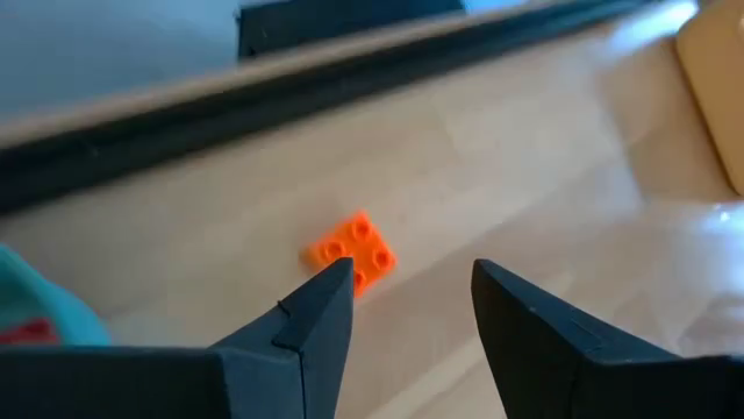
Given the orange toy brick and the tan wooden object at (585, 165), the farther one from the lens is the tan wooden object.
